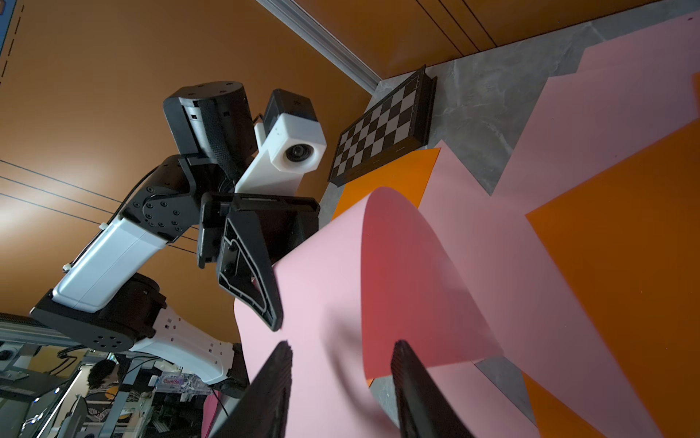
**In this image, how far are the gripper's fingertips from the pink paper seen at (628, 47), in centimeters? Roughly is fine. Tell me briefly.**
Around 39 cm, I'd say.

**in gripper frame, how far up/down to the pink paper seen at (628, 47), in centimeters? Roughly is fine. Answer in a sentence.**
It's 12 cm up in the gripper's frame.

